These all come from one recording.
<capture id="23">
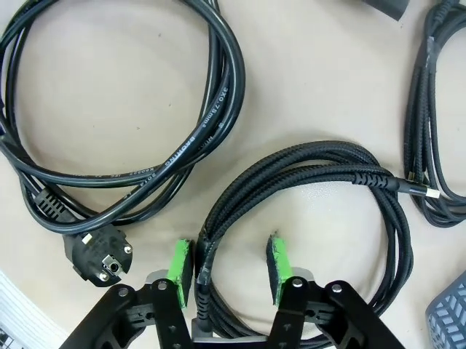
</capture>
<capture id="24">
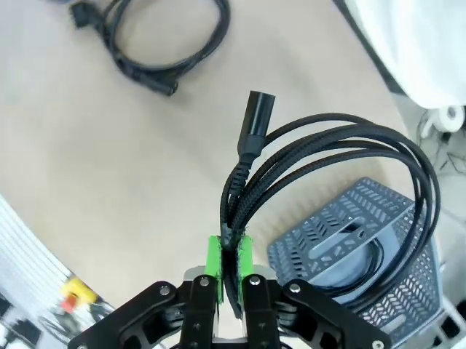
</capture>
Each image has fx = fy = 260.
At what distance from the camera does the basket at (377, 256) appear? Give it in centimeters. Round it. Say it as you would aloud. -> Forty centimetres.
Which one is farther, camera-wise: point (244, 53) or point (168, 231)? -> Point (168, 231).
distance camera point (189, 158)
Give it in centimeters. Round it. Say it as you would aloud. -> Thirty-four centimetres.
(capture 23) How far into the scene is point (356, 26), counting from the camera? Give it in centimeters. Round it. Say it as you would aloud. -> Eleven centimetres.
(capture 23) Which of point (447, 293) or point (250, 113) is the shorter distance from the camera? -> Point (250, 113).
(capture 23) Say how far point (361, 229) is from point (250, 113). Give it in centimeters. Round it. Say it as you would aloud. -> Ten centimetres.
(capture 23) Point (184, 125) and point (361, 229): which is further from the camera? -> Point (361, 229).
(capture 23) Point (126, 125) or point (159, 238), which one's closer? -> Point (126, 125).
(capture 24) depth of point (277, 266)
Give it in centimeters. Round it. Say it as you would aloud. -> Thirty-three centimetres.
